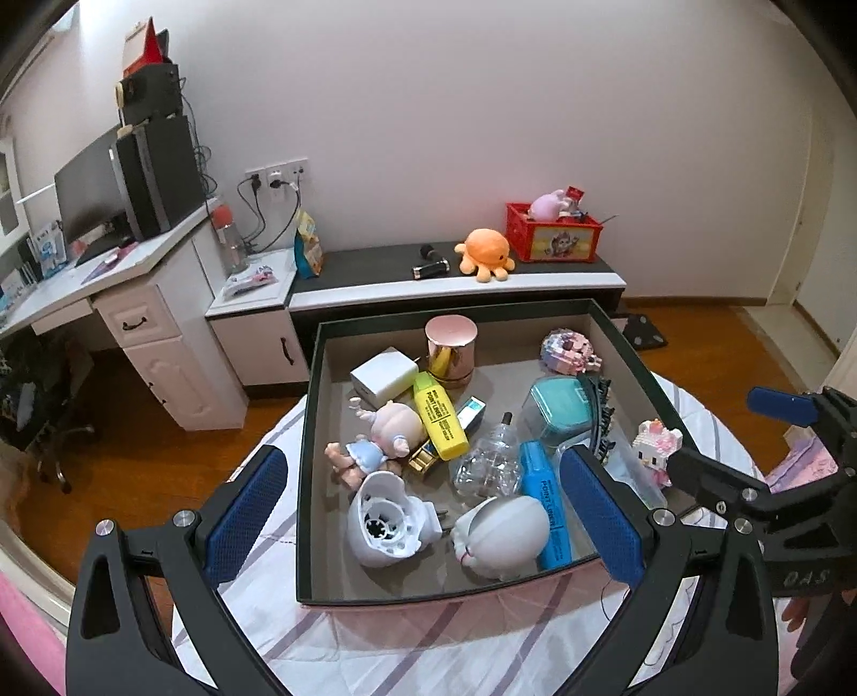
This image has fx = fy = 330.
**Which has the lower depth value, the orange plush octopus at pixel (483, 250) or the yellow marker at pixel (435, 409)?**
the yellow marker

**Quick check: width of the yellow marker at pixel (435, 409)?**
2.5cm

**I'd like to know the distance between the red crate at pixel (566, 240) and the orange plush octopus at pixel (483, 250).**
35.1cm

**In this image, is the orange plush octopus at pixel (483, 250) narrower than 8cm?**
no

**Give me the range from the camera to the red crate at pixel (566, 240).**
106.4cm

